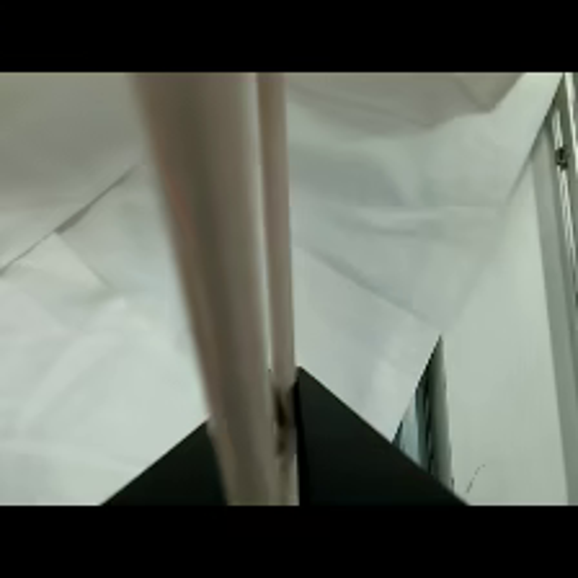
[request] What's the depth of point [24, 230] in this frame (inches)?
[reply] roughly 10.0 inches
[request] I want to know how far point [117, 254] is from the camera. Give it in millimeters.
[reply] roughly 263 millimeters
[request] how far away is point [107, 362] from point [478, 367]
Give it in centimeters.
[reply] roughly 17.2 centimeters
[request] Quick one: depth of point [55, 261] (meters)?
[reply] roughly 0.256 meters
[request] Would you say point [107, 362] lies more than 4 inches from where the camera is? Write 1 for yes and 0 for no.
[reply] 1
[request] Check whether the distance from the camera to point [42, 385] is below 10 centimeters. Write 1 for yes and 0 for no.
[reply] 0
